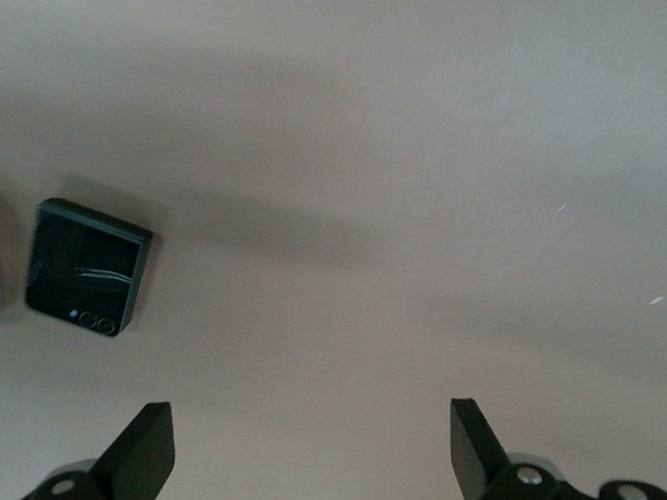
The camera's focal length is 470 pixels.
(1) Tell me the distance from the viewpoint to the phone. Tell me briefly.
Solution: It's about 32.0 centimeters away.
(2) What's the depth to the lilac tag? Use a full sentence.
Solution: I don't see the lilac tag anywhere in the frame.
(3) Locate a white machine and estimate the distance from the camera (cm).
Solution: No white machine in view, so I can't say.
